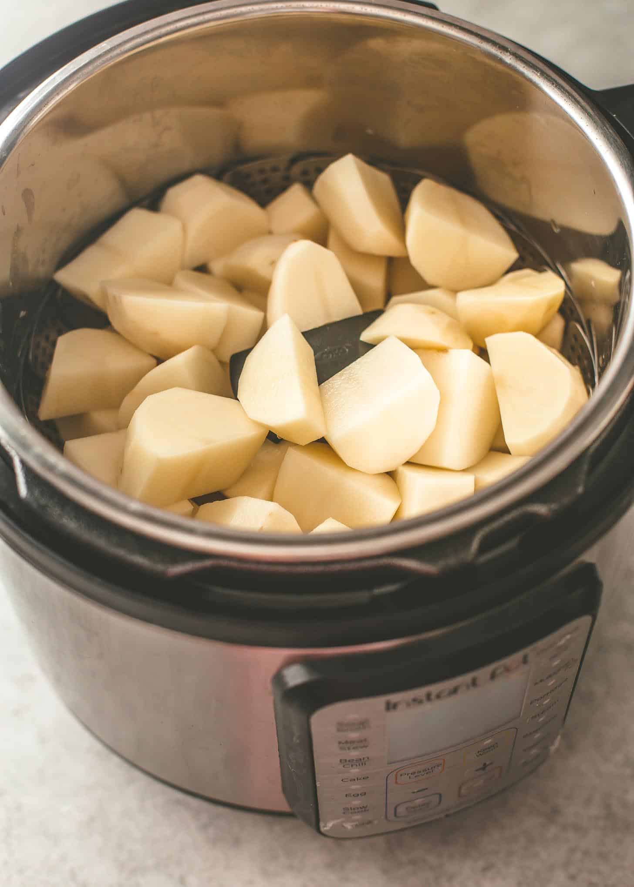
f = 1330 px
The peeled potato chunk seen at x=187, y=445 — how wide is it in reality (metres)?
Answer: I'd put it at 0.055 metres.
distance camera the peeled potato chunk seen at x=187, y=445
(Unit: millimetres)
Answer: Approximately 496 millimetres.
